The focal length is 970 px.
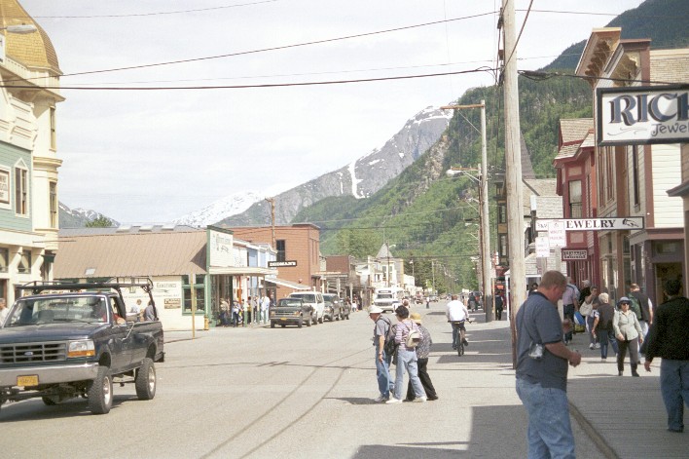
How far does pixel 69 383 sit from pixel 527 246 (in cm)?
5983

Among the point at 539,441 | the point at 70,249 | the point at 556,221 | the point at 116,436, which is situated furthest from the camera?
the point at 70,249

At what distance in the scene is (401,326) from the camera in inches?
665

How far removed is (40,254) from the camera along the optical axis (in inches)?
1540

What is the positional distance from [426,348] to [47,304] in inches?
261

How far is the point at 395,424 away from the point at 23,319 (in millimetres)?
6944

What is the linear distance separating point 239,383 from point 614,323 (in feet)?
25.7

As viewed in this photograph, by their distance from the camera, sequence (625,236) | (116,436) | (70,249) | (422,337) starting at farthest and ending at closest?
(70,249) → (625,236) → (422,337) → (116,436)

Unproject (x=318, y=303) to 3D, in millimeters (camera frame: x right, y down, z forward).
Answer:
(-1642, 4708, 62000)

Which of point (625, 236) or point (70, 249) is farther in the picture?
point (70, 249)

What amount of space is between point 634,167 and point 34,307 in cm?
2105

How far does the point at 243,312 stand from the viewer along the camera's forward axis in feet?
200

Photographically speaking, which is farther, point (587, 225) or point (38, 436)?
point (587, 225)

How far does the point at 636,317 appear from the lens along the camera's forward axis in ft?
68.4

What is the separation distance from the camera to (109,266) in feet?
199

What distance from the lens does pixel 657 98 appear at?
43.6 ft

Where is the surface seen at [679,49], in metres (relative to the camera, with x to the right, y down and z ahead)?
(9.76, -5.24, 28.36)

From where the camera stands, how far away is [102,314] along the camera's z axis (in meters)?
16.6

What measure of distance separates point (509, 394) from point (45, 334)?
8130 mm

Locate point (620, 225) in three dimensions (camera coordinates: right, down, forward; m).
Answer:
(8.00, -0.11, 28.25)

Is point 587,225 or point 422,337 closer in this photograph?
point 422,337

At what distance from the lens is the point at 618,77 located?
32000 millimetres

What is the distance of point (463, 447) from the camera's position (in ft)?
37.9
